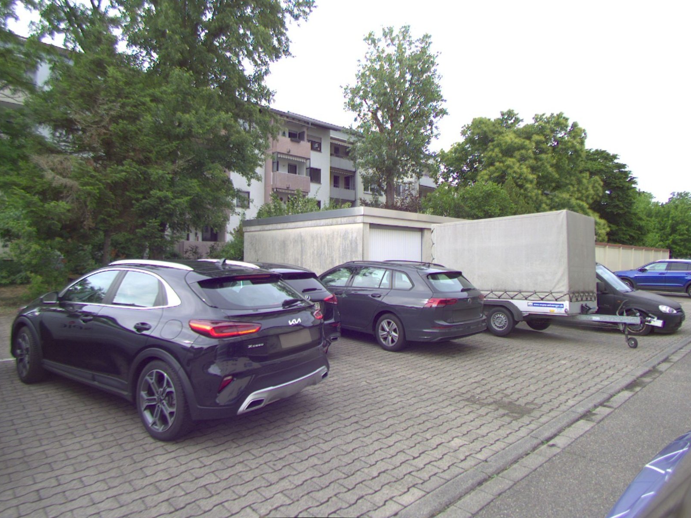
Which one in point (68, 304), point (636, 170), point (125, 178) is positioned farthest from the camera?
point (636, 170)

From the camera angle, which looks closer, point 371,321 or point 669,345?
point 371,321

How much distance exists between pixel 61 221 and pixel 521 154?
3048 cm

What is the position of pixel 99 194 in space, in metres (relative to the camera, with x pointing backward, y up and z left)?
(-10.99, 1.67, 6.56)

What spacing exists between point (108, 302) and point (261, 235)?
33.1ft

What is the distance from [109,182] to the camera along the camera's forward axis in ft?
36.3

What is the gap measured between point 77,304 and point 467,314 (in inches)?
221

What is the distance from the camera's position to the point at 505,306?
9061 mm

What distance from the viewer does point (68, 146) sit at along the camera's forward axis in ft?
38.6

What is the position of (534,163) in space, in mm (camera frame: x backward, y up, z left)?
(-32634, 6789, -13840)

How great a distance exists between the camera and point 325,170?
37904 millimetres

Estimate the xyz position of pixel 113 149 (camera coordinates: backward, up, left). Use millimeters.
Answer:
(-11776, 3019, 6620)

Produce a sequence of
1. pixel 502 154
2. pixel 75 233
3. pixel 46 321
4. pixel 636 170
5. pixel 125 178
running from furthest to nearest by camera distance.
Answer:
pixel 636 170, pixel 502 154, pixel 125 178, pixel 75 233, pixel 46 321

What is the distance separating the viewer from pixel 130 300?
444cm

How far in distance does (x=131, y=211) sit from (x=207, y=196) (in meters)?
5.06

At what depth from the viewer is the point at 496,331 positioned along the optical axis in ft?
30.1

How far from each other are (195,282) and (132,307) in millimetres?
928

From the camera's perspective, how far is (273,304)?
4.15 meters

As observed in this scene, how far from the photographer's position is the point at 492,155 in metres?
33.4

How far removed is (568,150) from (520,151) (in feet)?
17.2

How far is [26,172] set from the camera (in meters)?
11.5

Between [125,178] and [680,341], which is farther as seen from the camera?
[125,178]
